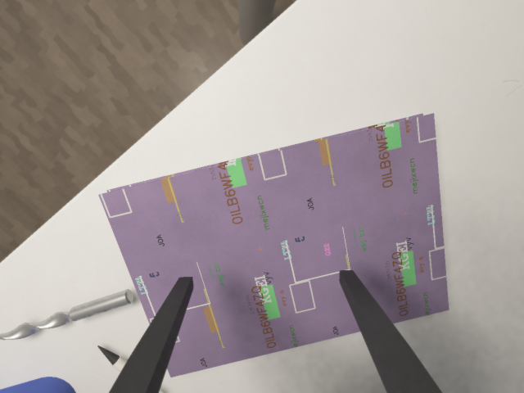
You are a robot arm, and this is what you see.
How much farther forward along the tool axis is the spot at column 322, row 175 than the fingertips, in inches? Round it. Roughly 2 inches
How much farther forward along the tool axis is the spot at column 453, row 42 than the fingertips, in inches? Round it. Roughly 3 inches
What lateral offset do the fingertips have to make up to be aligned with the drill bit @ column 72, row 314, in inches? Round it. Left 5 inches
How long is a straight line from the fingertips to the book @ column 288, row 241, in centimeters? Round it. Roughly 5 centimeters
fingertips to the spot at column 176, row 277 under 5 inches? Yes
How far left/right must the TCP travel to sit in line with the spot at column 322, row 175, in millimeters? Right 37 millimeters
